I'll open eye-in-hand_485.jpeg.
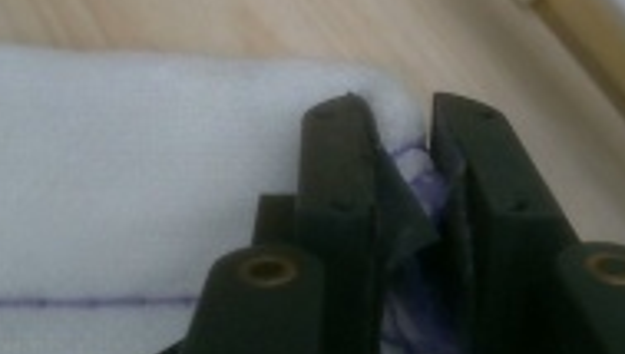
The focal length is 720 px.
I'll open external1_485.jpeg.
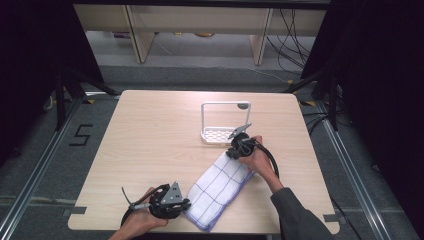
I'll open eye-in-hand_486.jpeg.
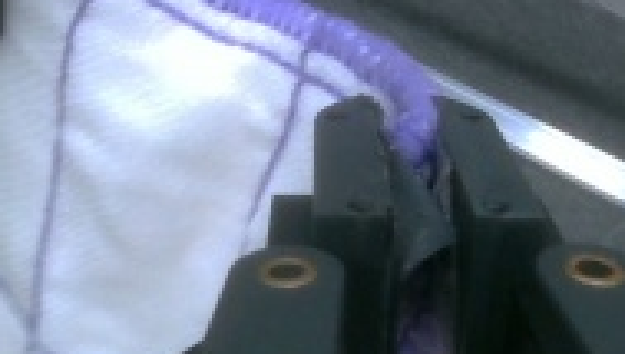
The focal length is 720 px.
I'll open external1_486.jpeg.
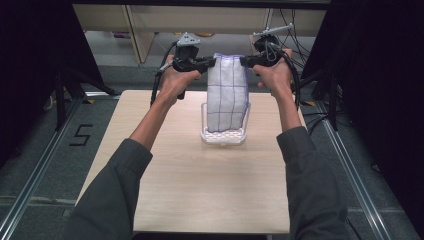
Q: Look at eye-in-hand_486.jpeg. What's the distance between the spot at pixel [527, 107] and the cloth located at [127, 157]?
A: 128.5 cm
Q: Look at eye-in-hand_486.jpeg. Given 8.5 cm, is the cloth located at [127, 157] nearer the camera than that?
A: no
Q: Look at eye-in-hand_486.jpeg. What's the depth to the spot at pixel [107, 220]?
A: 14.5 cm
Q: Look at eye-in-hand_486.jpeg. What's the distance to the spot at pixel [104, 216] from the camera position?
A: 14.5 cm
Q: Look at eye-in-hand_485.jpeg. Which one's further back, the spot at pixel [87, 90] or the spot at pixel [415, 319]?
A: the spot at pixel [87, 90]
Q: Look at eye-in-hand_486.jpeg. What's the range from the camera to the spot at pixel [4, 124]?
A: 13.9 cm
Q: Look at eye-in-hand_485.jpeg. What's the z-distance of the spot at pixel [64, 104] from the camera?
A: 12.2 cm
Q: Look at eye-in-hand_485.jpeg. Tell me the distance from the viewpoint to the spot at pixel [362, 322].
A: 7.5 cm
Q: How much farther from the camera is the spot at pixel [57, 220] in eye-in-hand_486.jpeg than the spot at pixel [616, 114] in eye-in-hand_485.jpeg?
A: 3.0 cm
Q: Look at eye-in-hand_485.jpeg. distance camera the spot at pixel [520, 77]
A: 12.2 cm
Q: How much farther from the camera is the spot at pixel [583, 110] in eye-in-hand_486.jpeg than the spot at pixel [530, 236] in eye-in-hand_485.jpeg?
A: 125.4 cm
